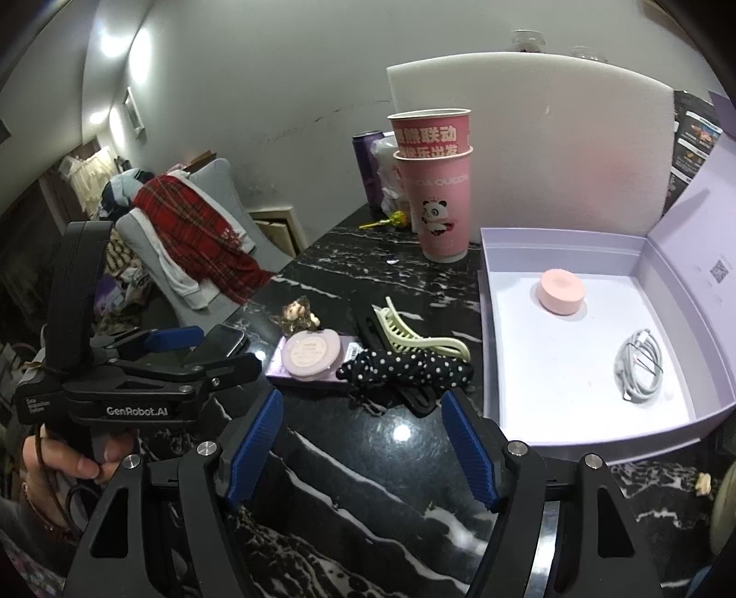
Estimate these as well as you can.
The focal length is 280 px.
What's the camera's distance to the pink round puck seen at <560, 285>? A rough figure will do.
I'd estimate 22 cm.

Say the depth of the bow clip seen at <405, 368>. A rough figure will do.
I'd say 20 cm.

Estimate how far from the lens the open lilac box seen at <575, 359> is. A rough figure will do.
19 cm.

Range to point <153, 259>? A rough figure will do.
It's about 68 cm away.

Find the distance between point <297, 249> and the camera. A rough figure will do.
That's 103 cm.

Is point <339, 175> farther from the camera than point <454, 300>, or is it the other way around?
Point <339, 175> is more distant.

